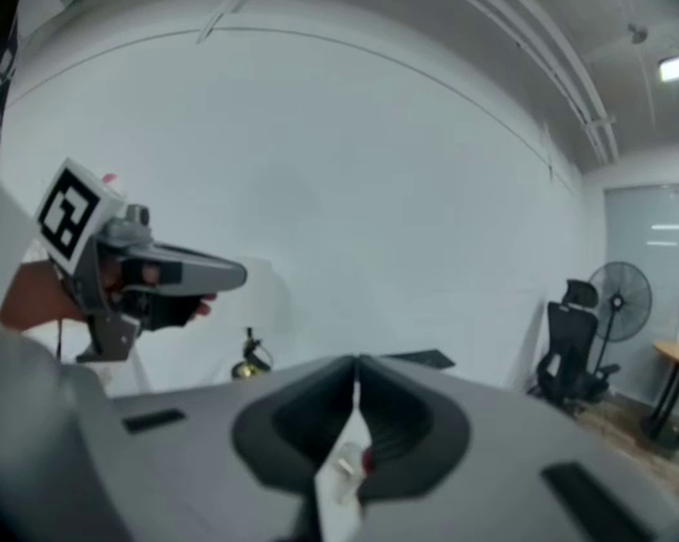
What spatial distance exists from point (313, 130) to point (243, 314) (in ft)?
2.175

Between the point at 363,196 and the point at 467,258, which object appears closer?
the point at 363,196

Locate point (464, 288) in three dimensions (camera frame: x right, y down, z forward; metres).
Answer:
(0.607, 0.090, 0.840)

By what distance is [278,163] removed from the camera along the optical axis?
2.008 ft

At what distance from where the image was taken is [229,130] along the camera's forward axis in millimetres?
558

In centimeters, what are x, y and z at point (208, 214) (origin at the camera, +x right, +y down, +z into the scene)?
(-44.6, -18.5, 58.2)

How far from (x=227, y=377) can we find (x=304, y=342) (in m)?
0.285

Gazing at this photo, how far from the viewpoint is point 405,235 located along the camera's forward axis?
0.742m

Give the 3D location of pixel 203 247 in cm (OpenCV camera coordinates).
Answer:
(-46.2, -7.7, 58.9)

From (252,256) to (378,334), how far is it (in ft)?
1.848

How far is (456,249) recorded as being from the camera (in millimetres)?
806

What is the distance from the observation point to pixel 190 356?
604 mm

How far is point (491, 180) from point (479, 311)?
73.8cm

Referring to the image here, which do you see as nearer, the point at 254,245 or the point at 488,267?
the point at 254,245

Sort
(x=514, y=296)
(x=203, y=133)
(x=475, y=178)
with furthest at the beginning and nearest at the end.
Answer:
(x=514, y=296) → (x=475, y=178) → (x=203, y=133)

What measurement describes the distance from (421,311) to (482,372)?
2.373ft

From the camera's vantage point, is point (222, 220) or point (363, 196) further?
point (363, 196)

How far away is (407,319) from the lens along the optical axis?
2.565 ft

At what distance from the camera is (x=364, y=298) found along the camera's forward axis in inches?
28.70

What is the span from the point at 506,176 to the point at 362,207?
999mm

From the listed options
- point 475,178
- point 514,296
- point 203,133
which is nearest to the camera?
point 203,133

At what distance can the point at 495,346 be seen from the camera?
0.962m

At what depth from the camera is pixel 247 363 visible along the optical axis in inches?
21.81
